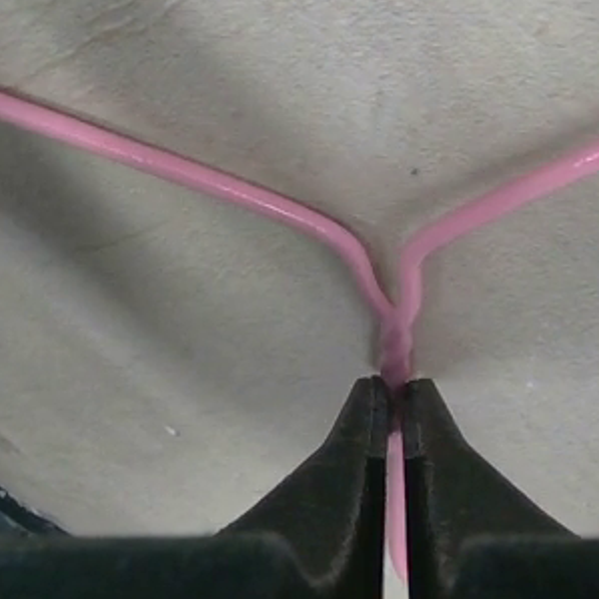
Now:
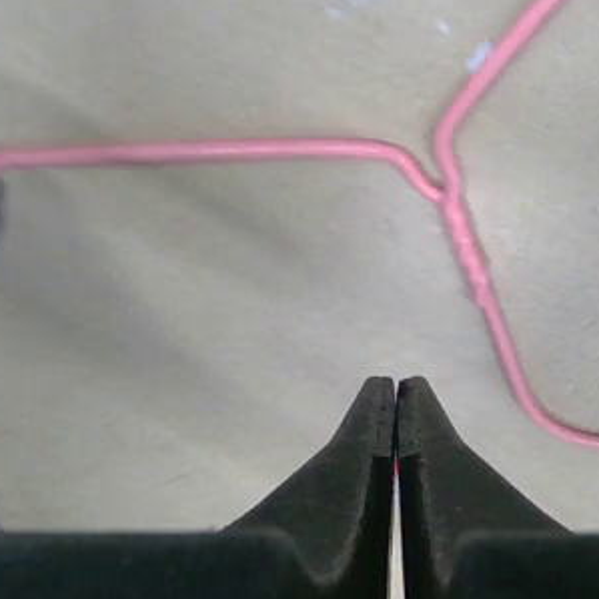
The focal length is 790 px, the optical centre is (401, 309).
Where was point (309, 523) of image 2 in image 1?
on the gripper
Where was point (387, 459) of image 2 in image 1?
on the gripper
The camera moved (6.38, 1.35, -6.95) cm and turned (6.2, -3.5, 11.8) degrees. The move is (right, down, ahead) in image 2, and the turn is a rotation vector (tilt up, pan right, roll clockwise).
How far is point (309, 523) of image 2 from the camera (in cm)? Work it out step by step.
Match in image 1: it moves with the camera, so can't triangulate
Estimated depth ≈ 8.1 cm
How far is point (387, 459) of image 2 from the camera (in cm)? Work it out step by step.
Match in image 1: it moves with the camera, so can't triangulate
Estimated depth ≈ 10.3 cm
